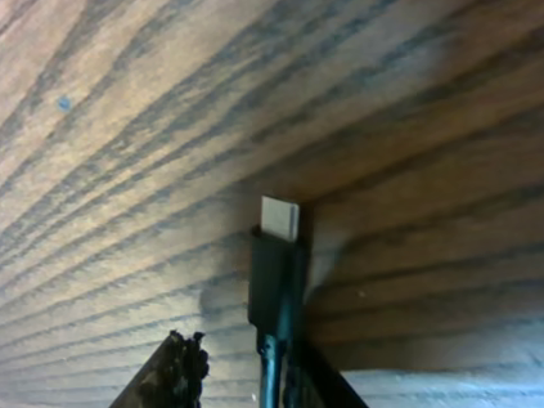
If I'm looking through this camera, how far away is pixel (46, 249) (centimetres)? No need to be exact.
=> 12 centimetres.
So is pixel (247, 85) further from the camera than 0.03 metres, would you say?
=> Yep.
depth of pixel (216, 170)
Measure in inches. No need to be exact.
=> 3 inches.
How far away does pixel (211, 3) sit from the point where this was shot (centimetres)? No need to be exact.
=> 7 centimetres.
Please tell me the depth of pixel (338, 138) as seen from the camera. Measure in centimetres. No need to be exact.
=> 7 centimetres.
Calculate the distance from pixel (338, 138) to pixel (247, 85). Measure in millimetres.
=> 19 millimetres.
